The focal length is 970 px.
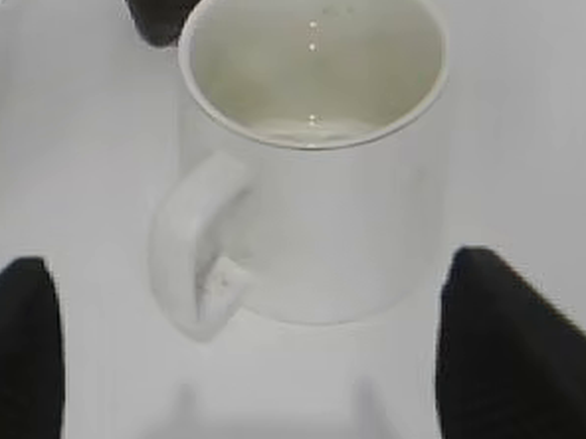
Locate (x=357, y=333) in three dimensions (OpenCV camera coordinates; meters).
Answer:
(0.020, 0.036, 0.313)

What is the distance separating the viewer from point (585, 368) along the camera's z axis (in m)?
0.093

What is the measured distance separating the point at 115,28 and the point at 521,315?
320mm

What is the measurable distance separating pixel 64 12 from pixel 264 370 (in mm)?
186

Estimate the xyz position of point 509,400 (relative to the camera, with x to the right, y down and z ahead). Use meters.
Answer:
(0.021, 0.018, 0.098)

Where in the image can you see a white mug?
(309, 145)

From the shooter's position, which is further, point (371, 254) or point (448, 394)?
point (371, 254)

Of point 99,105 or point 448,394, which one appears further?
point 99,105

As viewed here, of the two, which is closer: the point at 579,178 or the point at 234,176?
the point at 234,176

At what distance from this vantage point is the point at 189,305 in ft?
0.901

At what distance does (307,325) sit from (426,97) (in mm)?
89

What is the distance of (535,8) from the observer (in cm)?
39.7

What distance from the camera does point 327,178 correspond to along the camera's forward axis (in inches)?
10.22

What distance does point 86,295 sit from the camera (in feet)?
1.051

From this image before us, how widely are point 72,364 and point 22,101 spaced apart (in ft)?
0.379

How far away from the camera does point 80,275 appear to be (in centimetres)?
32.5

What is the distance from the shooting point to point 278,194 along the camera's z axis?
0.866 feet

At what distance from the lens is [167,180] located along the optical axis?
34.8 cm
